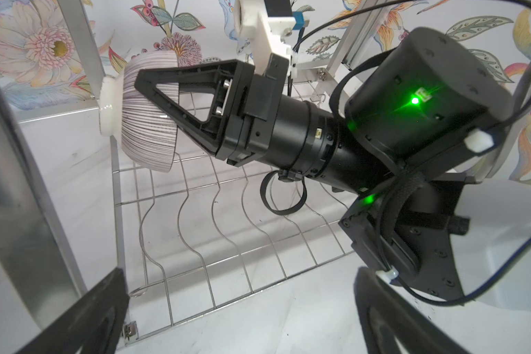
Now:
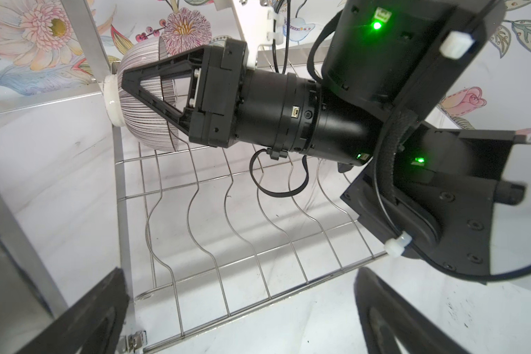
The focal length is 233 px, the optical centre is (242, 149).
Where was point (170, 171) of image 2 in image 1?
[162, 180]
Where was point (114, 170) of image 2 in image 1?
[111, 178]
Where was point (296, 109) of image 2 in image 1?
moved
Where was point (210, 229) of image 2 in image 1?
[199, 232]
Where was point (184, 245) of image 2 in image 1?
[175, 247]
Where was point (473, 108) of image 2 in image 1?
hidden
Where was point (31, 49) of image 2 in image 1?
[33, 68]
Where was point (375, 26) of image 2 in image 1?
moved
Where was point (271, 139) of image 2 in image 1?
moved
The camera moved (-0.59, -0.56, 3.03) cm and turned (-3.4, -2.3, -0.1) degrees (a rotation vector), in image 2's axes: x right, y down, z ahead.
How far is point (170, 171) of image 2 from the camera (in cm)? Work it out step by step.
Same point in image 1: (162, 180)
Lens distortion: small
With the camera's turn undone = (162, 180) rotated by (3.4, 2.3, 0.1) degrees = (173, 166)
Disparity in y = 166 - 171 = -5 px, too small to triangulate
Depth ≈ 29.6 cm
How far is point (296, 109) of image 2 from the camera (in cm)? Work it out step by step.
Same point in image 1: it moved, so can't triangulate
Depth ≈ 16.5 cm
